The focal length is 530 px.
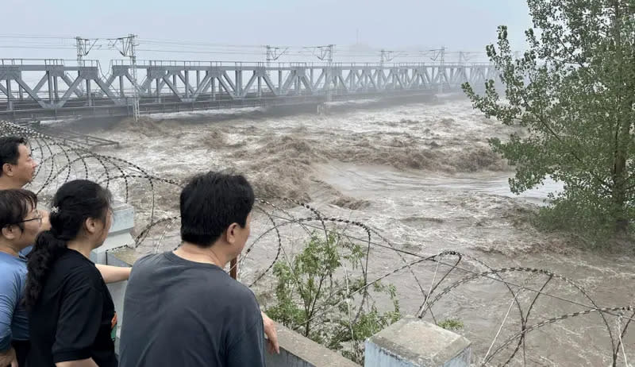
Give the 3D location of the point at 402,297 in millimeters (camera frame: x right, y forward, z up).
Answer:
(1826, 11391, -2437)

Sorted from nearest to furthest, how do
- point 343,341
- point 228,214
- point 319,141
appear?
point 228,214 < point 343,341 < point 319,141

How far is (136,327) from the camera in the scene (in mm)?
2150

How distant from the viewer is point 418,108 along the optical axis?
59438 millimetres

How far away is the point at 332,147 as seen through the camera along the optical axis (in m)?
29.3

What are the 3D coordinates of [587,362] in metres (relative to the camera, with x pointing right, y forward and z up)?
(4.54, 8.94, -3.01)

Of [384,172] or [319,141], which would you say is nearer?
[384,172]

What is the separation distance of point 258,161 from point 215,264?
22213 millimetres

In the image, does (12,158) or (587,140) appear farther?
(587,140)

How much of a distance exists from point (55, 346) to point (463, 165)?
24.6 meters

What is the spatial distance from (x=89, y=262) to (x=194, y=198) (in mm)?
938

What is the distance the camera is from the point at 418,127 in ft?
132

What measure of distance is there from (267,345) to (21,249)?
5.51 ft

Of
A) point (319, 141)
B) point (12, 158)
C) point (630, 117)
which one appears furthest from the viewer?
point (319, 141)

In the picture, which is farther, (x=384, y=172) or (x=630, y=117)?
(x=384, y=172)

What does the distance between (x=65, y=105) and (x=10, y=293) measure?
33.6 metres

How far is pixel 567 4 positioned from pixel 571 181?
4592 millimetres

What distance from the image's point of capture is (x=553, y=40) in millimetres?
14133

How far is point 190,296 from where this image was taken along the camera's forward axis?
2.04 m

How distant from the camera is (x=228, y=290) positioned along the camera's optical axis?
2.04m

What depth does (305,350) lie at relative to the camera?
3.21 metres

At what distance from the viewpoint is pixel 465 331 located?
9.99 metres

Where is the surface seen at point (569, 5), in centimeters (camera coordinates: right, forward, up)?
(643, 1359, 455)
